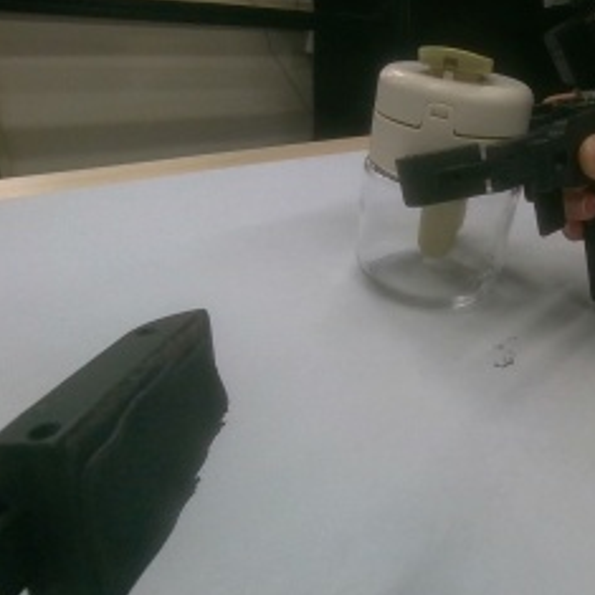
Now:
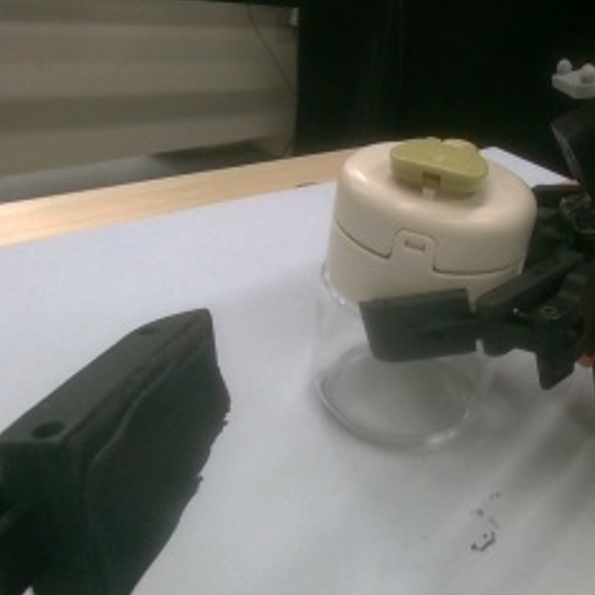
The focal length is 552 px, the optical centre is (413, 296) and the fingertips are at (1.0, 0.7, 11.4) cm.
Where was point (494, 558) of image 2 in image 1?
[514, 371]
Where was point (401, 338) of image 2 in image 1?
[428, 180]
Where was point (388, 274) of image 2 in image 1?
[419, 140]
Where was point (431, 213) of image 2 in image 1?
[451, 90]
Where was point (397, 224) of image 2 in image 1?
[425, 99]
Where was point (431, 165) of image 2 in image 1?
[450, 50]
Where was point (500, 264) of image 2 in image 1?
[506, 134]
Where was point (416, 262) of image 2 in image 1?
[441, 128]
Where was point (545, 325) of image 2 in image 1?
[536, 150]
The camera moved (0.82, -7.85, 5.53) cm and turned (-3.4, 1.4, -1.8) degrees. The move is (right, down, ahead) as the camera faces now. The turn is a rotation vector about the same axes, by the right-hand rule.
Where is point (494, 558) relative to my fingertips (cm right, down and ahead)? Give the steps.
Same point in image 1: (514, 371)
Lens distortion: small
With the camera's turn undone = (514, 371) rotated by (3.4, -1.4, 1.8) degrees = (498, 341)
Disparity in y = 341 - 558 = -217 px
Pixels from centre = 341 - 296 = 45 px
Depth = (focal length * move down - pixels from centre * move ahead) / disparity = (552 * (-7.85) - 45 * 5.53) / (-217) = (-4333.2 - 248.85) / (-217) = -4582.05 / (-217) = 21.1 cm
Right of the camera = (x - centre x) * depth / focal length = (494 - 413) * 21.1 / 552 = 3.1 cm
Down from the camera = (y - centre y) * depth / focal length = (558 - 296) * 21.1 / 552 = 10.0 cm
Offset = (right, down, depth) - fingertips = (3.1, 10.0, 21.1) - (1.0, 0.7, 11.4) = (2.1, 9.3, 9.7) cm
If I closed now, would that point be between the fingertips? no
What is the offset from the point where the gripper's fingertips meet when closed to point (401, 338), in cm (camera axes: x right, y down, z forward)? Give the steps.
Same point in image 1: (428, 180)
Lens distortion: small
With the camera's turn undone = (428, 180) rotated by (3.4, -1.4, 1.8) degrees = (419, 146)
Disparity in y = 146 - 338 = -192 px
Pixels from centre = 146 - 296 = -150 px
Depth = (focal length * move down - pixels from centre * move ahead) / disparity = (552 * (-7.85) - (-150) * 5.53) / (-192) = (-4333.2 - (-829.5)) / (-192) = -3503.7 / (-192) = 18.2 cm
Right of the camera = (x - centre x) * depth / focal length = (401 - 413) * 18.2 / 552 = -0.4 cm
Down from the camera = (y - centre y) * depth / focal length = (338 - 296) * 18.2 / 552 = 1.4 cm
Offset = (right, down, depth) - fingertips = (-0.4, 1.4, 18.2) - (1.0, 0.7, 11.4) = (-1.4, 0.7, 6.8) cm
If I closed now, would that point be between the fingertips? no
